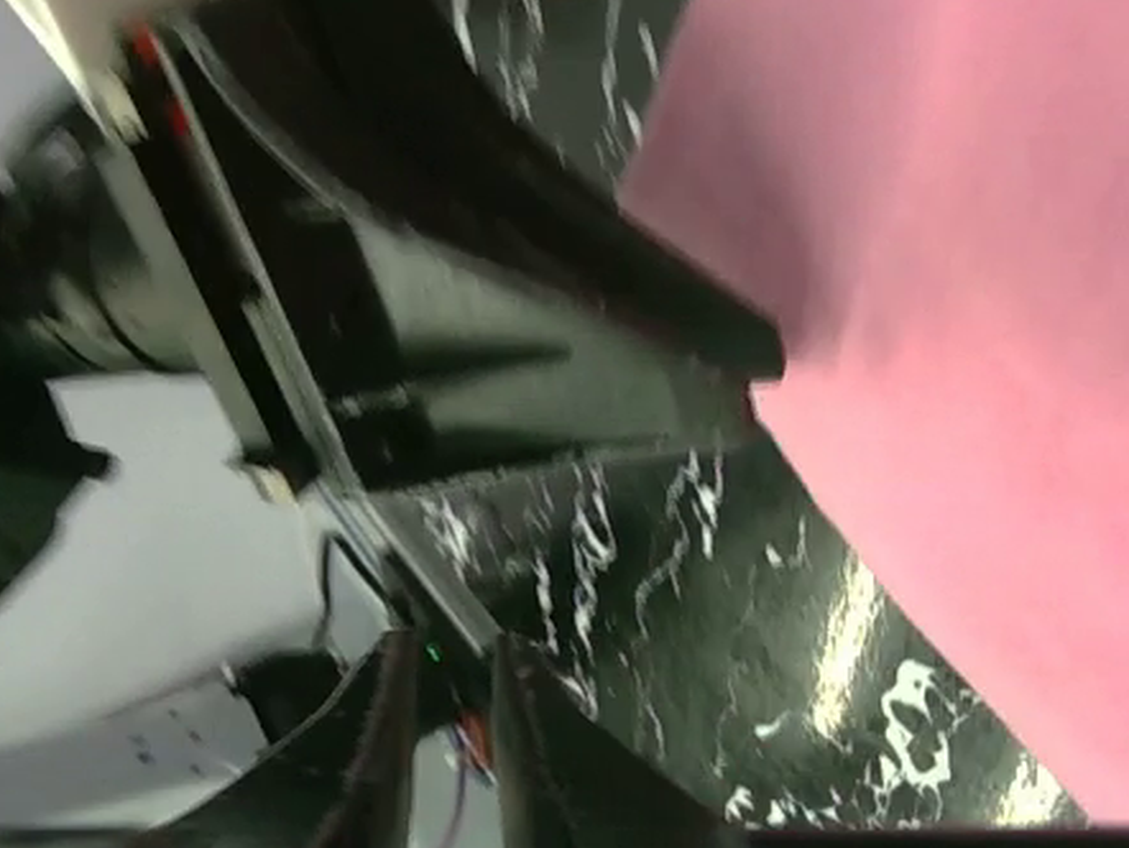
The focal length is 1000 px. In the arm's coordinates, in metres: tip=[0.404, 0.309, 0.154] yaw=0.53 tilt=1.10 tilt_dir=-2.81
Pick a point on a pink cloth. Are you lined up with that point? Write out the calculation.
Pink cloth: pixel (961, 121)
Going straight down, the gripper lands at: (985, 432)
Offset right in the picture ≈ -0.023 m
Offset up in the picture ≈ 0.053 m
Picture right, in the arm's axes = (cos(yaw), sin(yaw)) = (cos(0.53), sin(0.53)) = (0.863, 0.506)
Picture up, in the arm's axes = (-sin(yaw), cos(yaw)) = (-0.506, 0.863)
Move = offset right × picture right + offset up × picture up = -0.023 × (0.863, 0.506) + 0.053 × (-0.506, 0.863) = (-0.047, 0.034) m
New position = tip + move = (0.404, 0.309) + (-0.047, 0.034) = (0.357, 0.343) m
Length of the move = √((-0.047)² + 0.034²) = 0.058 m
Lined up (within 0.02 m)? 0.058 ≥ 0.02, so no
